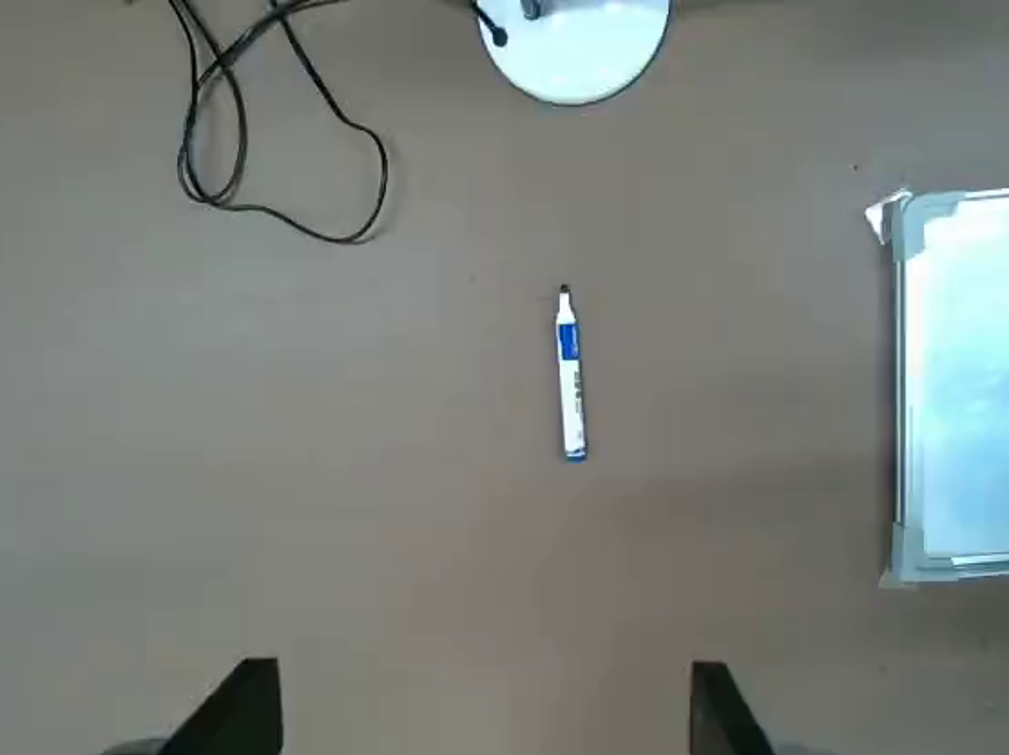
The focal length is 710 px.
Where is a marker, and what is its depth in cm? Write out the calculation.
Pixel: (566, 317)
Edges: (564, 285), (576, 460)
Apparent size = sqrt((576 - 564)**2 + (460 - 285)**2) = 175 px
True size ~ 13.6 cm
Depth = focal length * true size / apparent size = 710 * 13.6 / 175 = 55.2 cm
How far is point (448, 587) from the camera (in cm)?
58.6
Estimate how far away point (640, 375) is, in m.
0.552
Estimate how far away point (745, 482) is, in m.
0.561
